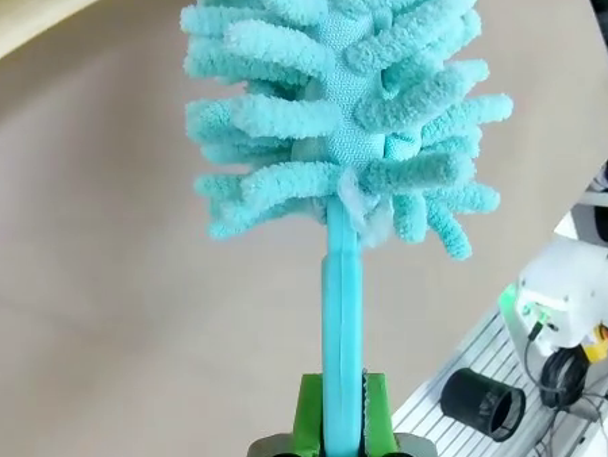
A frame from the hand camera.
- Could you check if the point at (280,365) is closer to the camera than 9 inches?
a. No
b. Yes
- a
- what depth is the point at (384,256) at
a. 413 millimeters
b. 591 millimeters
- a
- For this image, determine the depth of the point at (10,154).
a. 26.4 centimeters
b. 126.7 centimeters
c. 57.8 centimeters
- a
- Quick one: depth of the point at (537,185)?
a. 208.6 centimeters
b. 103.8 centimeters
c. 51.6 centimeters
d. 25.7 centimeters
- c
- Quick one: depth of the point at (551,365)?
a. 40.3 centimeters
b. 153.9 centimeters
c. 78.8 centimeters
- c
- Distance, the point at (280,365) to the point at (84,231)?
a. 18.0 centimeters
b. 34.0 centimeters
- a
